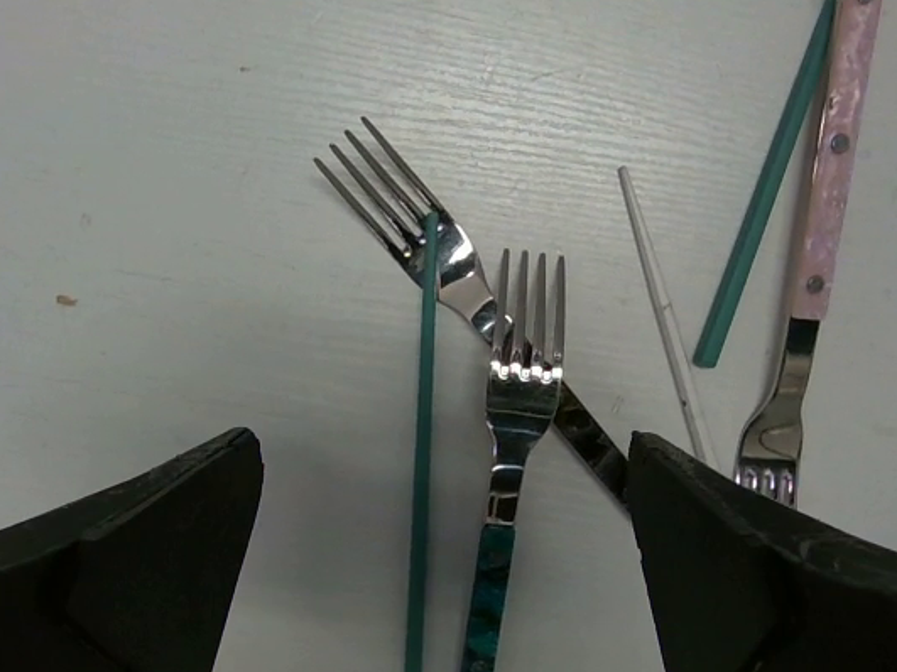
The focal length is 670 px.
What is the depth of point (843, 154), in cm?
21.5
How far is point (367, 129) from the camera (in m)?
0.222
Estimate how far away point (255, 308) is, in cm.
23.2
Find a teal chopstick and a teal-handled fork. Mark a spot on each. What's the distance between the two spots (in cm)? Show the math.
Teal chopstick: pixel (810, 75), depth ≈ 21.9 cm
Teal-handled fork: pixel (524, 367), depth ≈ 22.8 cm
Offset across the image ≈ 13.6 cm
Depth offset = 22.8 - 21.9 = 0.9 cm
Total distance = sqrt(offset across the image^2 + depth offset^2) = sqrt(13.6^2 + 0.9^2) = 13.6 cm
